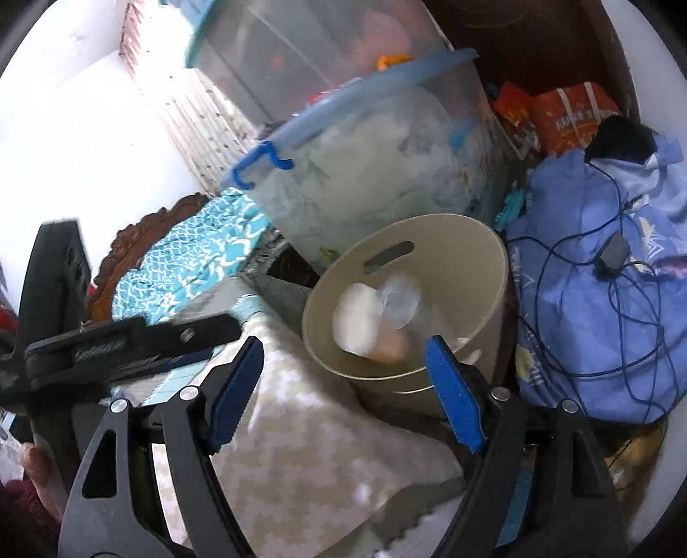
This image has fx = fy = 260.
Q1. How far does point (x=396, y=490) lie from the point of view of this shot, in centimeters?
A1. 9.7 centimeters

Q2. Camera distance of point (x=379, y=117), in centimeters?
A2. 24.6 centimeters

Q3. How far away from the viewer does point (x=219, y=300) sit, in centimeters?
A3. 45.6 centimeters

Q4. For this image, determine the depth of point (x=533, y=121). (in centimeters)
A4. 58.8 centimeters

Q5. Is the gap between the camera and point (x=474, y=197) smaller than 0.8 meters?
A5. yes

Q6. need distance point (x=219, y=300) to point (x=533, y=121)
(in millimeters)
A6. 1031 millimeters

